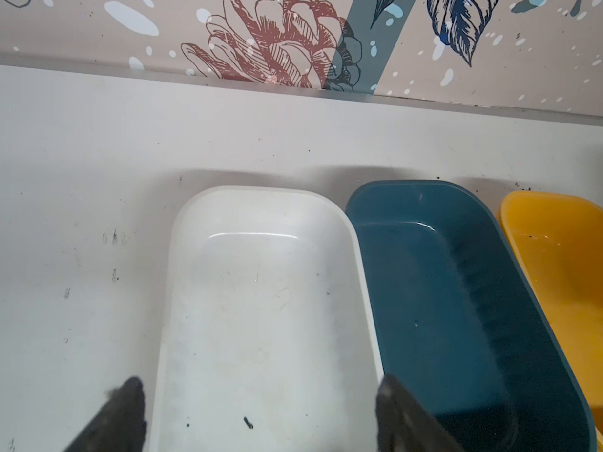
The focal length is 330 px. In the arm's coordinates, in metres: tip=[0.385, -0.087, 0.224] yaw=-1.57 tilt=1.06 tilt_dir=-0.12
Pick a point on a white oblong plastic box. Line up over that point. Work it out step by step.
White oblong plastic box: pixel (266, 428)
Where the gripper would land: (209, 419)
Gap right in the image ≈ 0.047 m
Gap up in the image ≈ -0.006 m
Image right, in the arm's axes = (cos(yaw), sin(yaw)) = (cos(-1.57), sin(-1.57)) = (0.001, -1.000)
Image up, in the arm's axes = (-sin(yaw), cos(yaw)) = (1.000, 0.001)
Move = gap right * image right + gap up * image up = 0.047 * (0.001, -1.000) + (-0.006) * (1.000, 0.001) = (-0.006, -0.047) m
Target = tip + move = (0.385, -0.087) + (-0.006, -0.047) = (0.379, -0.134) m
Distance to move = sqrt((-0.006)^2 + (-0.047)^2) = 0.047 m
Lined up to begin with (within 0.02 m)? 0.047 >= 0.02, so no
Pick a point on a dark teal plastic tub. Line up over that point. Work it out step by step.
Dark teal plastic tub: pixel (467, 345)
Where the gripper would land: (209, 419)
Gap right in the image ≈ 0.255 m
Gap up in the image ≈ 0.060 m
Image right, in the arm's axes = (cos(yaw), sin(yaw)) = (cos(-1.57), sin(-1.57)) = (0.001, -1.000)
Image up, in the arm's axes = (-sin(yaw), cos(yaw)) = (1.000, 0.001)
Move = gap right * image right + gap up * image up = 0.255 * (0.001, -1.000) + 0.060 * (1.000, 0.001) = (0.060, -0.255) m
Target = tip + move = (0.385, -0.087) + (0.060, -0.255) = (0.445, -0.342) m
Distance to move = sqrt(0.060^2 + (-0.255)^2) = 0.262 m
Lined up to begin with (within 0.02 m)? 0.262 >= 0.02, so no
